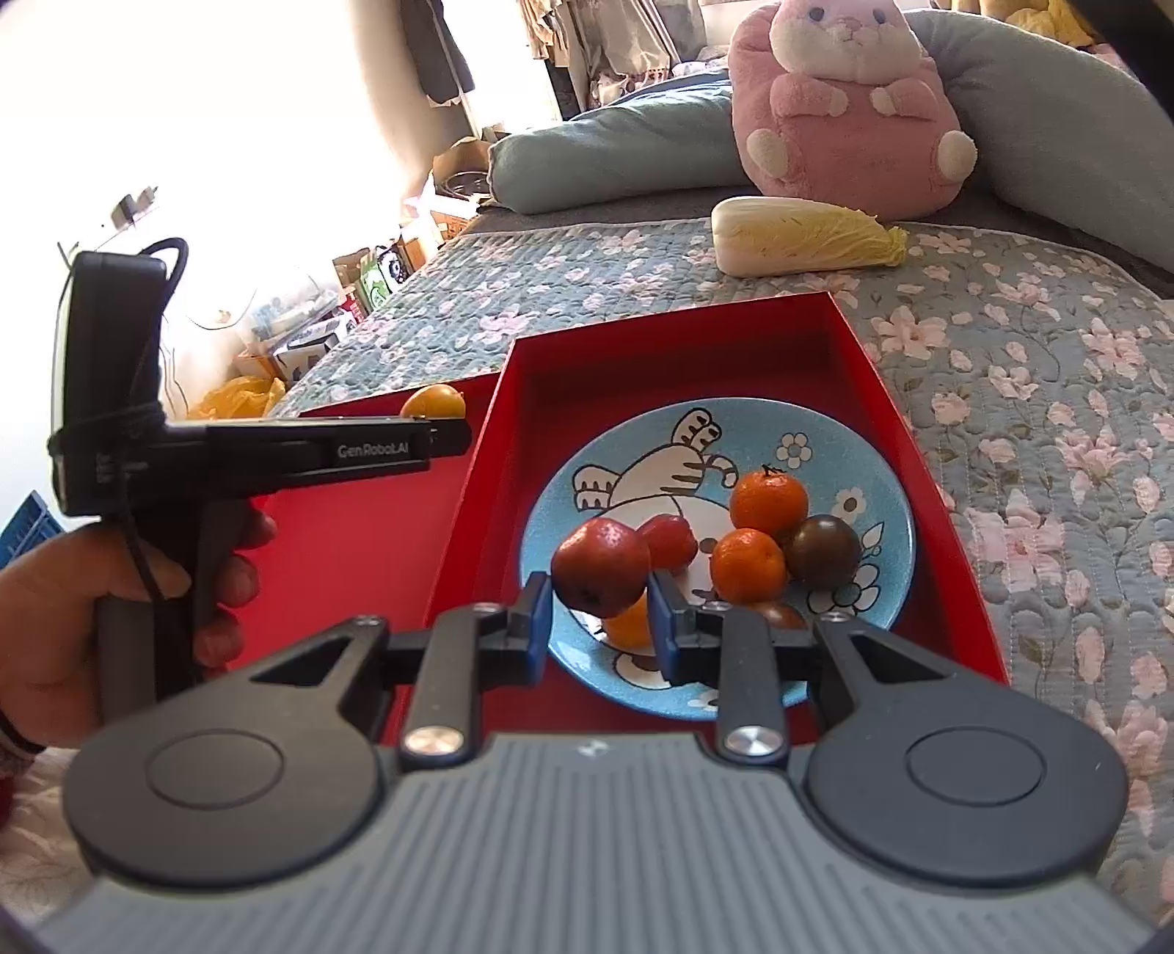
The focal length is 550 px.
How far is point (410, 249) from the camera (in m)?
1.647
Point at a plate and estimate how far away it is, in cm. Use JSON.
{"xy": [637, 472], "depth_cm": 33.4}
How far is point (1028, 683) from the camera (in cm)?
17.9
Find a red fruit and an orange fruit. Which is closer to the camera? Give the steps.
Red fruit: pixel (670, 541), depth ~ 26.5 cm
Orange fruit: pixel (748, 568), depth ~ 23.8 cm
Compare the depths: 23.8 < 26.5
Answer: orange fruit
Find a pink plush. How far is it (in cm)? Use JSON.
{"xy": [845, 114], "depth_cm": 49.4}
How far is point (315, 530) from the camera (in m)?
0.383
